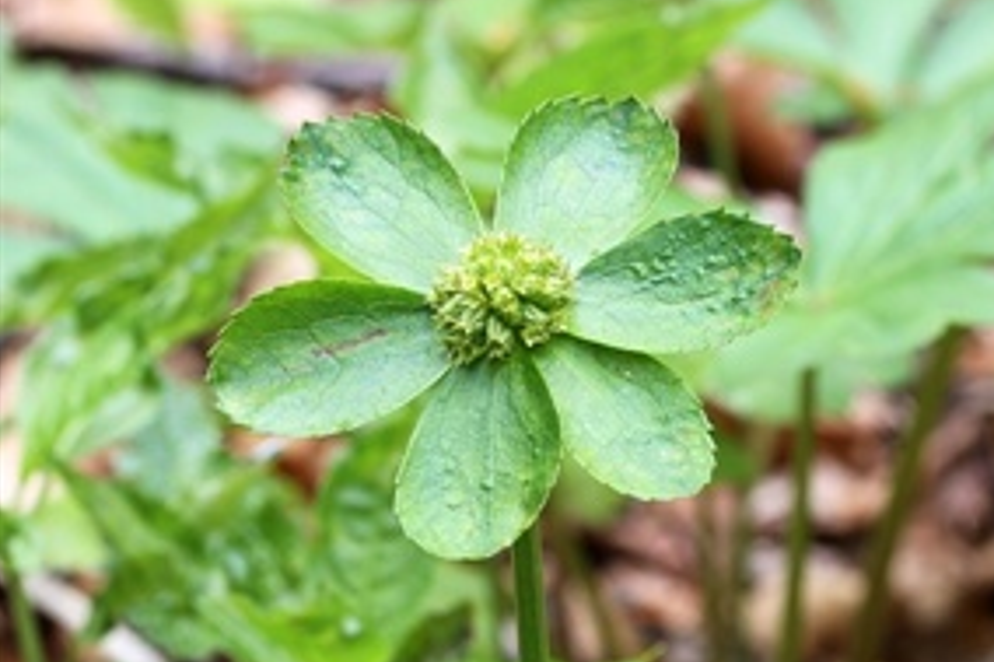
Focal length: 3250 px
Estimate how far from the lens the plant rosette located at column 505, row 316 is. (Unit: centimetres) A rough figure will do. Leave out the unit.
23

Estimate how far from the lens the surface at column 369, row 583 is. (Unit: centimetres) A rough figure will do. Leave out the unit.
31

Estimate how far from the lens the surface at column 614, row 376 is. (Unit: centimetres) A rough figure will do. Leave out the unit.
23

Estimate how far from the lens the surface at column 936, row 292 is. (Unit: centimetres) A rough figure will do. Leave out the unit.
34

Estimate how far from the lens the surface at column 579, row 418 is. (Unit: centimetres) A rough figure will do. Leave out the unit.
22

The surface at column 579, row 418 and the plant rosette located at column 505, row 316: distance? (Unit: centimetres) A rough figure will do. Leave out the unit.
1

